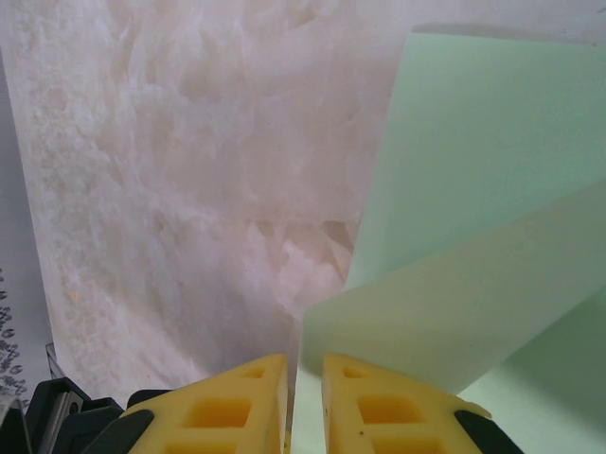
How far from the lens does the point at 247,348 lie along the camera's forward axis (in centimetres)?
17.4

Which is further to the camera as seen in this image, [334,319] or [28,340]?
[28,340]

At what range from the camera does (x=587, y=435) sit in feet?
0.278

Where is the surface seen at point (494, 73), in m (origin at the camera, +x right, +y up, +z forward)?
(0.044, 0.036, 0.084)

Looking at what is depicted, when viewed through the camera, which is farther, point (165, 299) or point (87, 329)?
point (87, 329)

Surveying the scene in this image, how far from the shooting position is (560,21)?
0.245 feet

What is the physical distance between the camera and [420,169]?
0.329 ft

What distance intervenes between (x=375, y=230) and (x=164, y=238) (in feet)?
0.466

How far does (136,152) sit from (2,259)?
0.413 m

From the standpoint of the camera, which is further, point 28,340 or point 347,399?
point 28,340

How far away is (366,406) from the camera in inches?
2.76

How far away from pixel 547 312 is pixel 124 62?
0.756ft

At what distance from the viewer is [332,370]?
0.260 feet

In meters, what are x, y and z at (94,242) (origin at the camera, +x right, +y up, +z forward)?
(-0.171, -0.009, 0.302)

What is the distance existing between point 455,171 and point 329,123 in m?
0.043

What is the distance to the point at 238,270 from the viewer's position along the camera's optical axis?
0.167m

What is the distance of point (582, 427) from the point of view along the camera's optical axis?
0.085 meters

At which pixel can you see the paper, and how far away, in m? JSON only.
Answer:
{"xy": [473, 170], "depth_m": 0.091}
